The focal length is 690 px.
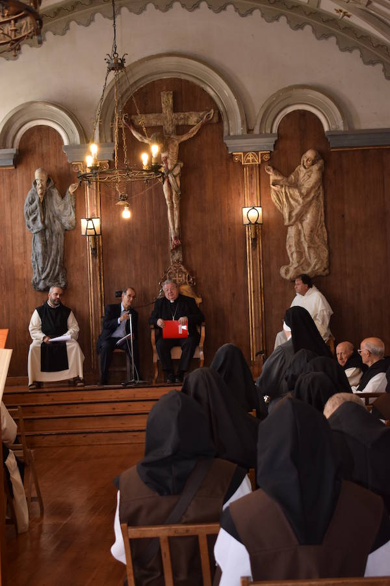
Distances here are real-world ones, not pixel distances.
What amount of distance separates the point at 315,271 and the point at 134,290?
2.68 metres

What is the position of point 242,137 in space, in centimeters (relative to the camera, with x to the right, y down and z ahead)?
(71, -230, 1025)

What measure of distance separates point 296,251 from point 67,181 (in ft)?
11.8

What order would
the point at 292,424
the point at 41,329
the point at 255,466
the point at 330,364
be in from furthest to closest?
the point at 41,329 → the point at 330,364 → the point at 255,466 → the point at 292,424

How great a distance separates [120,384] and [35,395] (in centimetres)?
127

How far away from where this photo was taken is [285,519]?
6.89ft

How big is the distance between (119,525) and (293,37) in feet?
29.9

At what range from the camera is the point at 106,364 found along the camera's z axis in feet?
31.8

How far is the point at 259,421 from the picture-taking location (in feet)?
13.5

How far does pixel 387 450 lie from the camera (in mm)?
2869

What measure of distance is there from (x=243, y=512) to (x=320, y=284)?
27.4 ft

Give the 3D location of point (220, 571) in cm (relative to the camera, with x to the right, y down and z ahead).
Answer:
(8, 93, 232)

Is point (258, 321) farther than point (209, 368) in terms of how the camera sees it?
Yes

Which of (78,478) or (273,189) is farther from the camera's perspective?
(273,189)

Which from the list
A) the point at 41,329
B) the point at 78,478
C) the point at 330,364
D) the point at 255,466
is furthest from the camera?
the point at 41,329

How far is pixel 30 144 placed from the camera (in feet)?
34.6

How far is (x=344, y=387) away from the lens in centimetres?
488

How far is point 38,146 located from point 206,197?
269 cm

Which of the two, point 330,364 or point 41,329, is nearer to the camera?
point 330,364

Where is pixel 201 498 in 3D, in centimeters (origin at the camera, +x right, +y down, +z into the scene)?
(2, 81, 274)

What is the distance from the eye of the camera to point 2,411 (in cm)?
502

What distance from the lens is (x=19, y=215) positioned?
10500 millimetres

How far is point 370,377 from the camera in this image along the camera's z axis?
6234 mm
